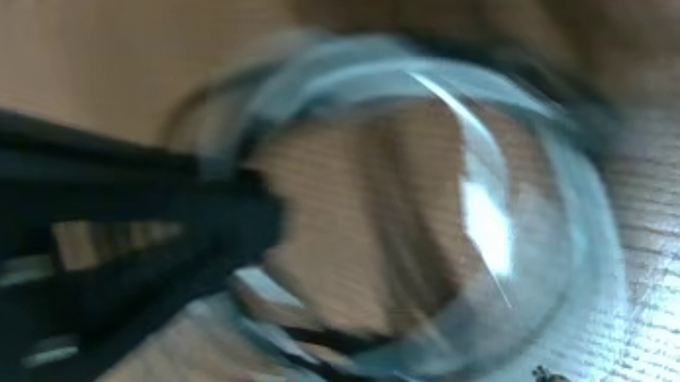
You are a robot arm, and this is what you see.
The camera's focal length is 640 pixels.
- Tell me the distance between the camera and the spot at (628, 128).
- It's 17.0 cm away.
- what depth is the spot at (238, 53) at
- Its depth is about 29.9 cm.
- What is the depth value of the spot at (673, 153)?
- Somewhere near 16.2 cm.
- What's the length of the vector from the spot at (618, 257) to the spot at (75, 16)?
- About 37.4 cm.
- please estimate depth for the spot at (224, 106)
- I'd say 31.5 cm.
- If you stretched a string from the spot at (628, 128) straight to the spot at (238, 53), how long would it be?
- approx 18.5 cm
- Pick the nearer of the spot at (75, 16) and the spot at (463, 208).
- The spot at (463, 208) sits closer.
- Let me know the depth of the spot at (618, 257).
- Estimated at 17.7 cm.
